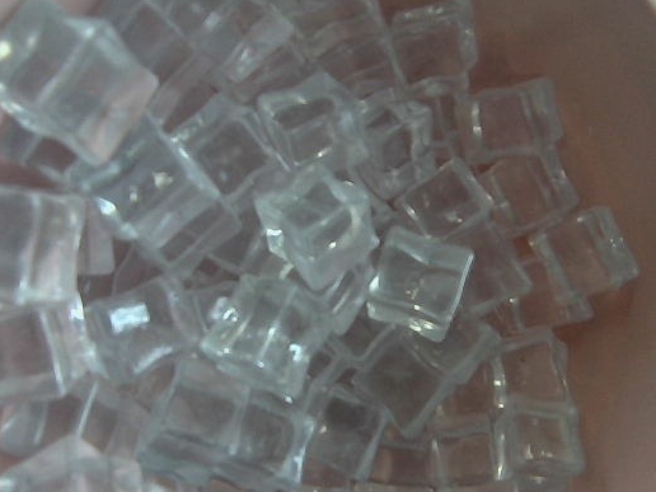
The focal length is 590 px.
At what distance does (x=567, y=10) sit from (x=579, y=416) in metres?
0.121

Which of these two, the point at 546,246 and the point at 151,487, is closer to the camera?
the point at 151,487

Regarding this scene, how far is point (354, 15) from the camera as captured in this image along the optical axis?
155 millimetres

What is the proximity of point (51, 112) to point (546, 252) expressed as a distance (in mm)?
139

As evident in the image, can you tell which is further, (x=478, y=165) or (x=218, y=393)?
(x=478, y=165)

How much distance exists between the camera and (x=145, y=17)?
132 mm

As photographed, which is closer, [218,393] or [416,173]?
[218,393]

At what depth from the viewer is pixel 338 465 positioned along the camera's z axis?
0.556ft

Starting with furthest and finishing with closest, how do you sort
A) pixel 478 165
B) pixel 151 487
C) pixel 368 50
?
1. pixel 478 165
2. pixel 368 50
3. pixel 151 487

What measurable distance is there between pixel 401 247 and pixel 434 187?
2.4cm

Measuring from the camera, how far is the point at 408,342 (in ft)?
0.576

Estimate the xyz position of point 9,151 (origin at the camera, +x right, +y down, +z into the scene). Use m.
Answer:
(-0.067, -0.020, 0.126)

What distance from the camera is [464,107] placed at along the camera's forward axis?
17.7 cm

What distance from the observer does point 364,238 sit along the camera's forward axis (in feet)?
0.503

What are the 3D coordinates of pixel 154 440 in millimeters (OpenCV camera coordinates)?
(-42, 48, 144)

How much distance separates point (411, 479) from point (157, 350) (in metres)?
0.088

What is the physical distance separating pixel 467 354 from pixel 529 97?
0.080 metres

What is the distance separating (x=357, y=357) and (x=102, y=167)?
0.089m

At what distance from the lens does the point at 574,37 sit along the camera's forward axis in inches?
6.29

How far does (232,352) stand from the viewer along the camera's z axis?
0.483ft

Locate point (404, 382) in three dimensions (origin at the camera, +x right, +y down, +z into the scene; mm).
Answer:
(24, 42, 178)

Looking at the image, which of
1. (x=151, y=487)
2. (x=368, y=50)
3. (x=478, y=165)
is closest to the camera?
(x=151, y=487)

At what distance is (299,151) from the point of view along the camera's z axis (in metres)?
0.158
